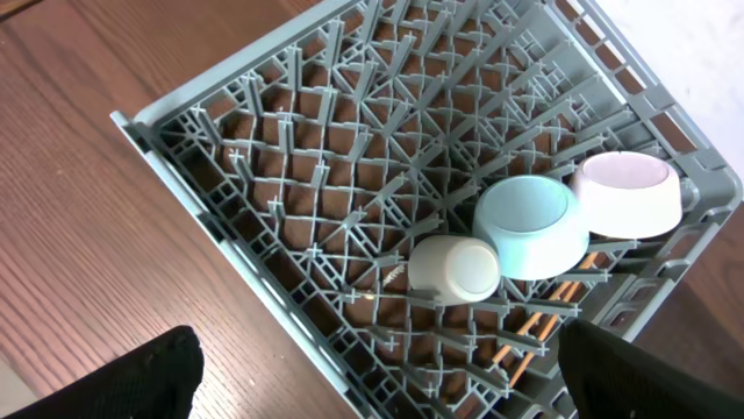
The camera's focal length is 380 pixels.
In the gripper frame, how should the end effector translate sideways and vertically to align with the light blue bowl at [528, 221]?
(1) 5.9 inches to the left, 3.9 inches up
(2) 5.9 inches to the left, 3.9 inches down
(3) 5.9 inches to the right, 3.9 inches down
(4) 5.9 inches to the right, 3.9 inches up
3
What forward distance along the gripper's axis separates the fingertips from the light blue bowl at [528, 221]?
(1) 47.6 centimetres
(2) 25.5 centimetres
2
